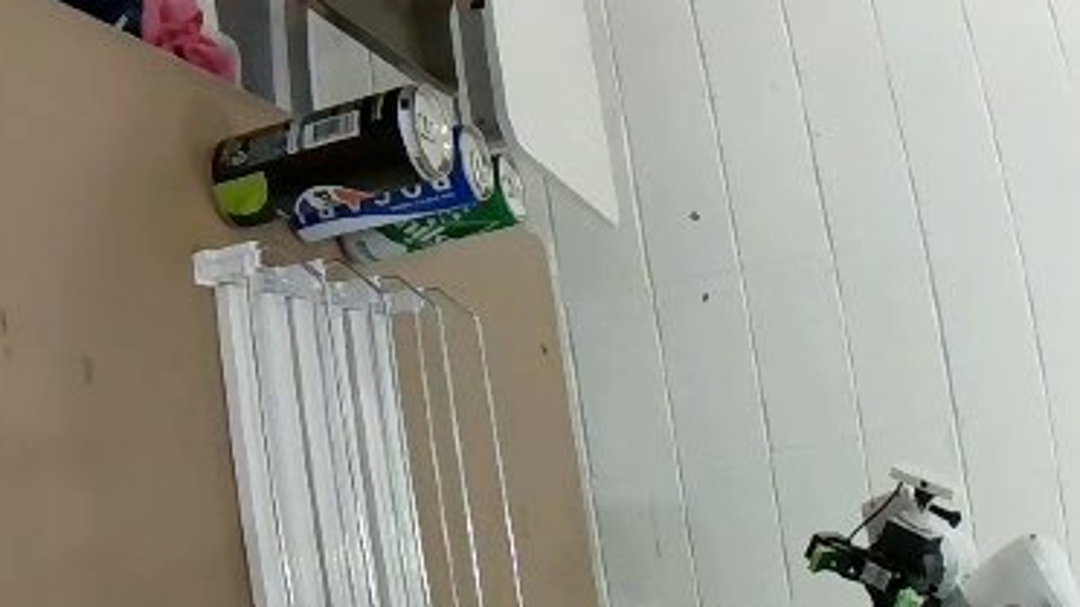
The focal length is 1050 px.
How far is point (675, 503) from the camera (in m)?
2.155
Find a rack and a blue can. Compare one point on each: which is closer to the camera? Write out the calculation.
Rack: at (358, 373), depth: about 71.6 cm
Blue can: at (326, 213), depth: about 62.5 cm
Comparison: 62.5 < 71.6
Closer: blue can
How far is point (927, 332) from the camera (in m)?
2.045
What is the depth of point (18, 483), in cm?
40.0
